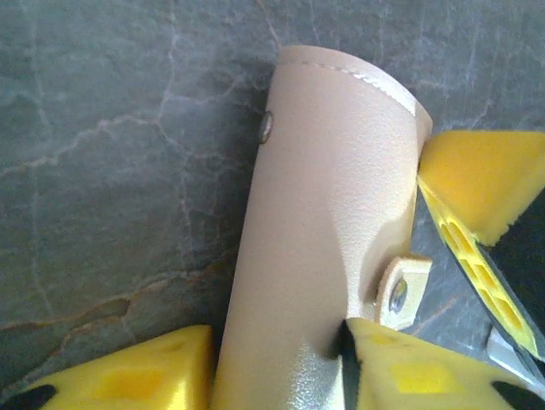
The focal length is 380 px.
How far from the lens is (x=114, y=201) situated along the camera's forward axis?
2.81 inches

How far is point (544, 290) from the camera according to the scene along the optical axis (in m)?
0.086

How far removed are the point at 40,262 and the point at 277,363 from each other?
0.049m

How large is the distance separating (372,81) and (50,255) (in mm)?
70

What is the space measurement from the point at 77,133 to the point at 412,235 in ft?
0.405

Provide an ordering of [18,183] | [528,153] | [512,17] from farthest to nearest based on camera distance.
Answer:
[512,17], [528,153], [18,183]

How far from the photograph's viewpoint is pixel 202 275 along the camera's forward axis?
8.9 cm

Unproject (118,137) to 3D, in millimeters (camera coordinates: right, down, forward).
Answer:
(-28, -12, 69)

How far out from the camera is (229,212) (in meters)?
0.089

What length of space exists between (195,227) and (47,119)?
3.5 cm

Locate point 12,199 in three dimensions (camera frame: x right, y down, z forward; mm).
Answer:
(-42, -1, 61)

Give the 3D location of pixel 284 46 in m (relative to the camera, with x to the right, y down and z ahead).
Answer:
(0.003, -0.036, 0.086)

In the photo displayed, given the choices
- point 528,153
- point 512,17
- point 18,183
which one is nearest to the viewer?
point 18,183

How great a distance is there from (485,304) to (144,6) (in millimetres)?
128

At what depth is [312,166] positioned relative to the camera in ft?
0.252

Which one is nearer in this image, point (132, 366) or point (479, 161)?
point (132, 366)

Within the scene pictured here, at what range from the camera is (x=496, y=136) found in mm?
101

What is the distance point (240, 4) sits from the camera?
7.7cm

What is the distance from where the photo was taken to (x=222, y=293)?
0.094 m

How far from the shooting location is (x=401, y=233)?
0.313 feet

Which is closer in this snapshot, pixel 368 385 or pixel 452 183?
pixel 368 385

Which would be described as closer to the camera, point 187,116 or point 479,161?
point 187,116
